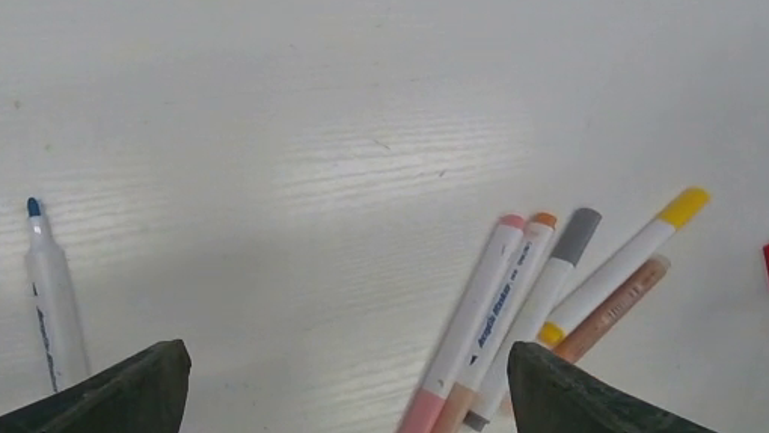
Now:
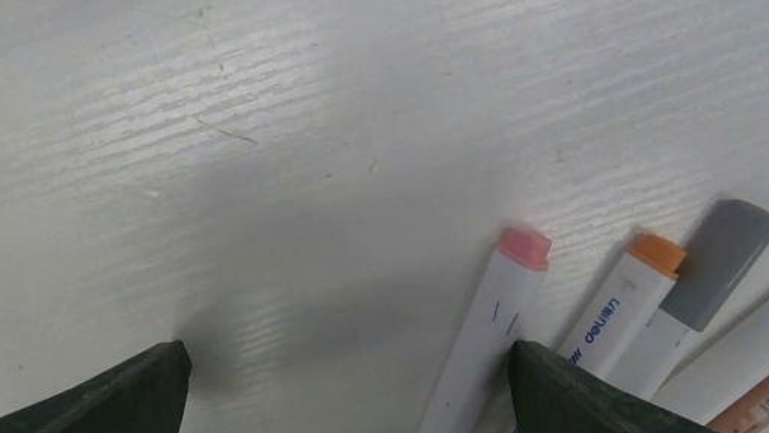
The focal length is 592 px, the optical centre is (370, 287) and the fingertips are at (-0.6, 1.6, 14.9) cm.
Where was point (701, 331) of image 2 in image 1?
[575, 266]
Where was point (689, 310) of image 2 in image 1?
[568, 256]
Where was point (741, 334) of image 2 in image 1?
[598, 276]
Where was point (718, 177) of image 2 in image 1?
[578, 195]
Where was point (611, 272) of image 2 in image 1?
[527, 227]
